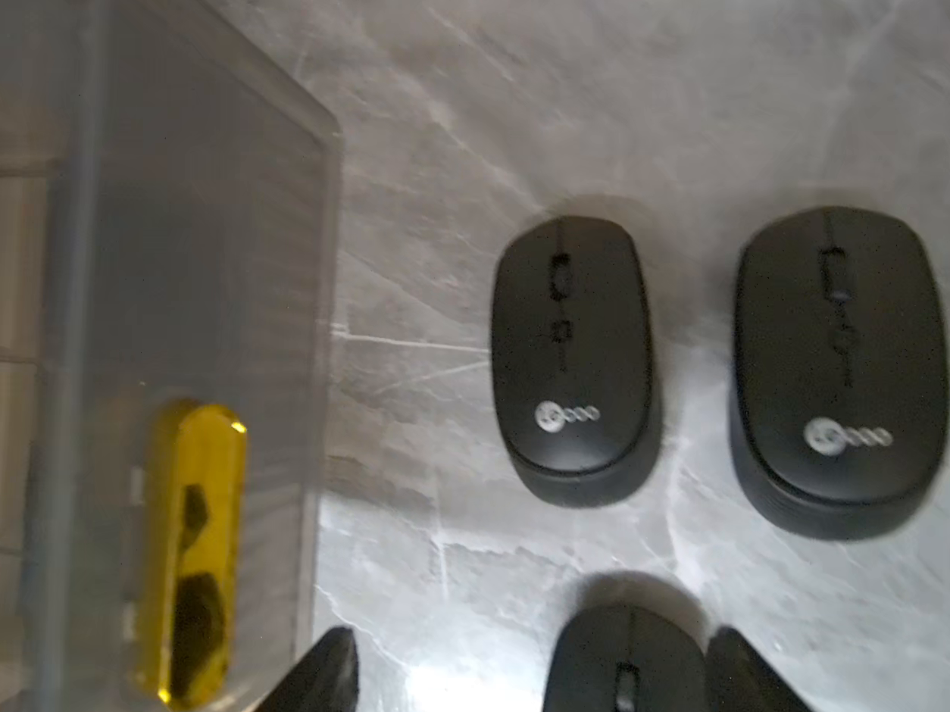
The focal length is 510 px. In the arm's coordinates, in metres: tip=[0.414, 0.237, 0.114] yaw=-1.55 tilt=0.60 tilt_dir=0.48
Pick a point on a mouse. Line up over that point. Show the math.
Mouse: at (623, 707)
Going straight down, the gripper lands at: (608, 529)
Gap right in the image ≈ 0.007 m
Gap up in the image ≈ -0.049 m
Image right, in the arm's axes = (cos(yaw), sin(yaw)) = (cos(-1.55), sin(-1.55)) = (0.021, -1.000)
Image up, in the arm's axes = (-sin(yaw), cos(yaw)) = (1.000, 0.021)
Move = gap right × image right + gap up × image up = 0.007 × (0.021, -1.000) + (-0.049) × (1.000, 0.021) = (-0.049, -0.008) m
Goal = tip + move = (0.414, 0.237) + (-0.049, -0.008) = (0.365, 0.229) m
Distance to move = √((-0.049)² + (-0.008)²) = 0.050 m
Lined up before moving (within 0.02 m)? 0.050 ≥ 0.02, so no
